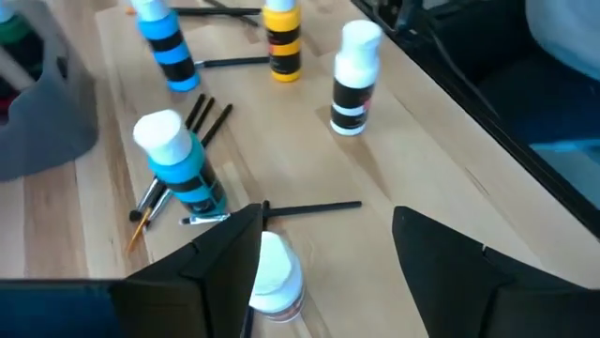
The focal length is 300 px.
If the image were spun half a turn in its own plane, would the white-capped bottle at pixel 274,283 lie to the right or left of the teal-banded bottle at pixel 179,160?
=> Left.
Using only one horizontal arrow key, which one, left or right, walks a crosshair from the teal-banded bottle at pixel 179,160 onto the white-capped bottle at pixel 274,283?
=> Right.
